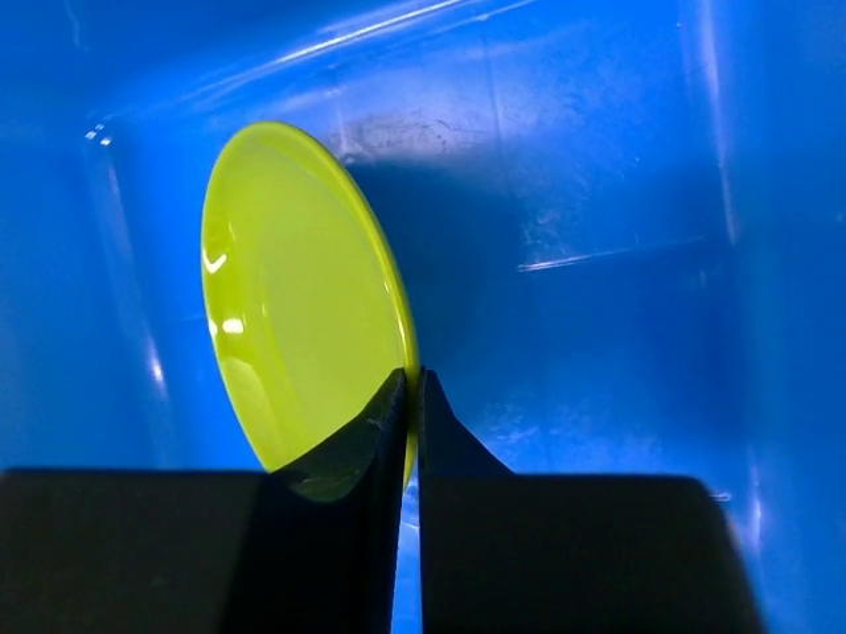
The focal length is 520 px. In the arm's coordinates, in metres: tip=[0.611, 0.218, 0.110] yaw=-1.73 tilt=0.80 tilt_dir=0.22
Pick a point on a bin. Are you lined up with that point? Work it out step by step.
Bin: at (603, 184)
Spot straight below the gripper: (492, 331)
Offset right in the image ~ 0.044 m
Offset up in the image ~ 0.061 m
Image right, in the arm's axes = (cos(yaw), sin(yaw)) = (cos(-1.73), sin(-1.73)) = (-0.159, -0.987)
Image up, in the arm's axes = (-sin(yaw), cos(yaw)) = (0.987, -0.159)
Move = offset right * image right + offset up * image up = 0.044 * (-0.159, -0.987) + 0.061 * (0.987, -0.159) = (0.053, -0.053) m
Goal = tip + move = (0.611, 0.218) + (0.053, -0.053) = (0.664, 0.165) m
Distance to move = sqrt(0.053**2 + (-0.053)**2) = 0.075 m
Lined up (within 0.02 m)? 0.075 >= 0.02, so no
